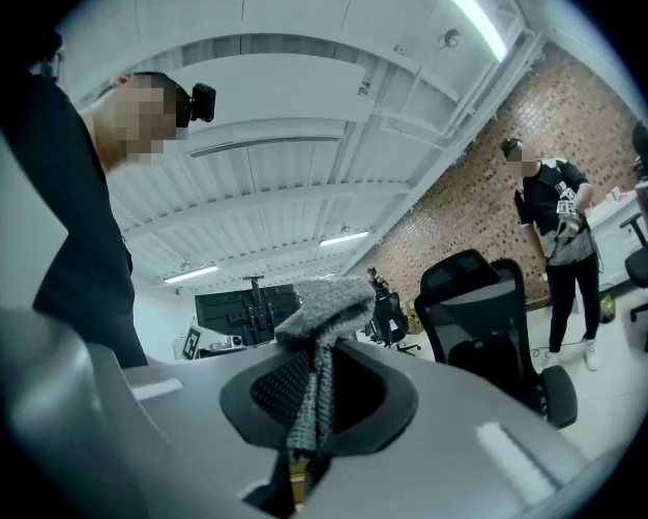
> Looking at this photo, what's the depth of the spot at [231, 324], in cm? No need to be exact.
About 135 centimetres.
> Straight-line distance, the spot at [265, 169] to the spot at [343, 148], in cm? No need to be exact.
I'd say 101 centimetres.
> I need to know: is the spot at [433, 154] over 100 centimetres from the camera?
yes
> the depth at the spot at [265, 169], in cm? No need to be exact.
It's 169 centimetres away.
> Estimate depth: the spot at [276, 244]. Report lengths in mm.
I'd estimate 3415 millimetres.
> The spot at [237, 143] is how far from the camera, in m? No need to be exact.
Depth: 1.06 metres.
